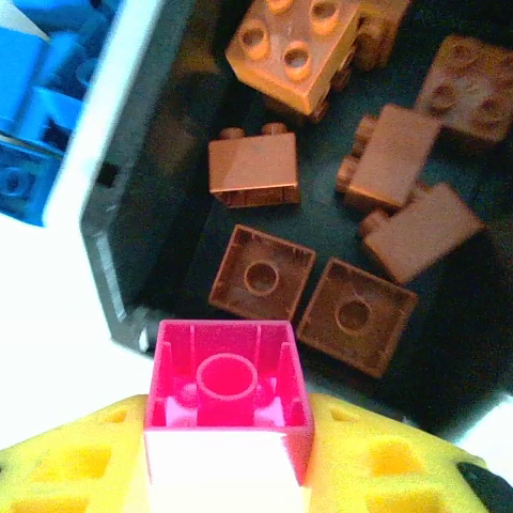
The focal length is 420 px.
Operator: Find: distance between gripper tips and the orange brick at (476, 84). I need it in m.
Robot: 0.142 m.
